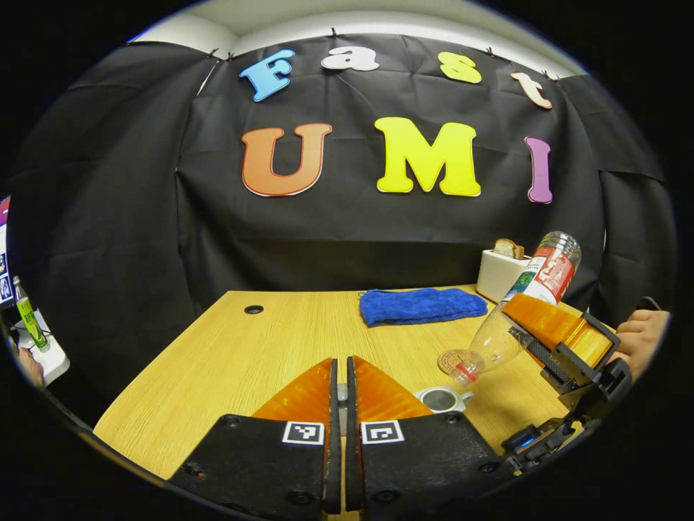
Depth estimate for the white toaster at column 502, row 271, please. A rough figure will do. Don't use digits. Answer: Fifty-three centimetres
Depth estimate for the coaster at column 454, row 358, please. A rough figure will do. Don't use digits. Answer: Thirty-four centimetres
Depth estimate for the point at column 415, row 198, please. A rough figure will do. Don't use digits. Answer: Sixty-four centimetres
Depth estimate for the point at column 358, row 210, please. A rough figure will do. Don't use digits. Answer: Sixty-five centimetres
